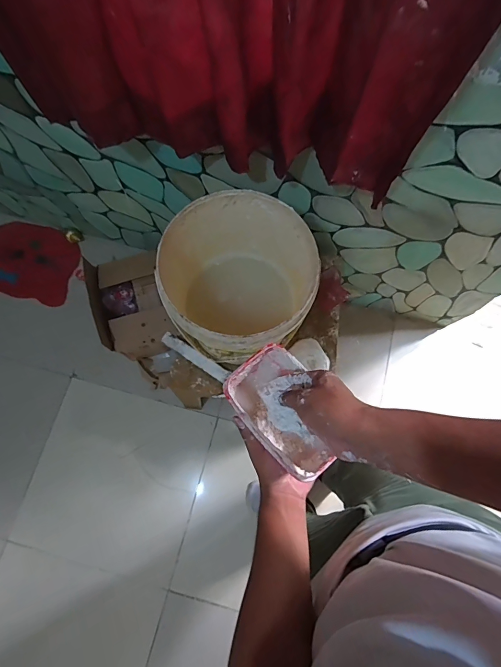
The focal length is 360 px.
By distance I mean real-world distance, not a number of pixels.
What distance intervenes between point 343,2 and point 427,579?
0.643 metres

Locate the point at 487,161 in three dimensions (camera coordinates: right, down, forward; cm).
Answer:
(45.5, -33.2, 69.1)

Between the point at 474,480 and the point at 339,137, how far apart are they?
1.861ft

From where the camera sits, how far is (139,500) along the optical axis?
1348 mm

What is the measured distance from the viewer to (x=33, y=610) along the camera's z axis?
126.9 cm

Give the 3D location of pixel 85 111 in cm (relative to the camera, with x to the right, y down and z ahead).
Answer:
(-32.5, -43.7, 70.7)

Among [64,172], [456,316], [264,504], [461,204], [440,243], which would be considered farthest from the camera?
[456,316]

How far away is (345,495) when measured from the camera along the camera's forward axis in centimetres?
106.0

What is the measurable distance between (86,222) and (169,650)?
1.610 meters

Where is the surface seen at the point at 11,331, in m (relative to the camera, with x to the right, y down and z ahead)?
(-1.016, -0.007, 1.530)

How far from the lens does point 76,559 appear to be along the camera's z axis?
4.345ft

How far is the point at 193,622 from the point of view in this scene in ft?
4.026

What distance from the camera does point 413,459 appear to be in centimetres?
30.5

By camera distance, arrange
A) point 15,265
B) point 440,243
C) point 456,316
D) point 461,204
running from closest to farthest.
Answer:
point 461,204 → point 440,243 → point 456,316 → point 15,265

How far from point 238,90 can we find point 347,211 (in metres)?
0.492

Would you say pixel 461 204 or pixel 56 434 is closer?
pixel 461 204

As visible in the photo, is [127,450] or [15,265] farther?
[15,265]

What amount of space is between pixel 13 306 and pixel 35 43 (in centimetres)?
116.4

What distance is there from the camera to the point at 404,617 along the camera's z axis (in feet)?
0.804

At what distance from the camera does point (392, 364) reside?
4.630 feet

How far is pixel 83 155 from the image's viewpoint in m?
1.038

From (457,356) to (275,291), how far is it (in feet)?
3.260

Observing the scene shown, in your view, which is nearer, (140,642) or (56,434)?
(140,642)
